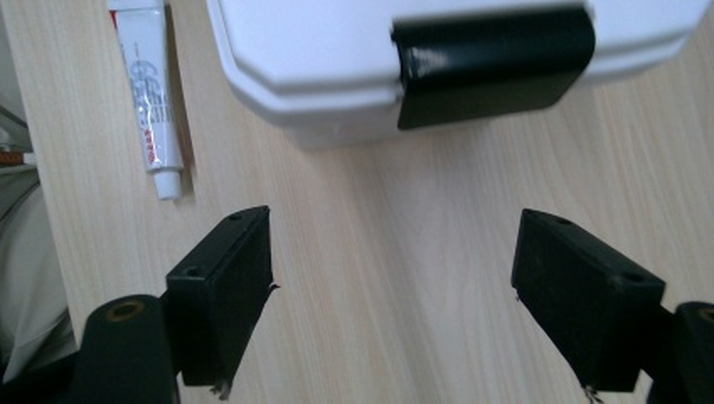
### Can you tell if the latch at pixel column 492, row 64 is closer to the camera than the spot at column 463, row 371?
Yes

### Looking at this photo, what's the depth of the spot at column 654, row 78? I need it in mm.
Maybe 288 mm.

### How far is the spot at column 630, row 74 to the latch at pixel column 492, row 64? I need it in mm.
It comes to 67 mm.

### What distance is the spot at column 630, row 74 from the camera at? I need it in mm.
Looks like 141 mm.

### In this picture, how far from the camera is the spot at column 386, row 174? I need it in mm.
259 mm, roughly.

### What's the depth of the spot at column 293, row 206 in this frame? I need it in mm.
It's about 251 mm away.

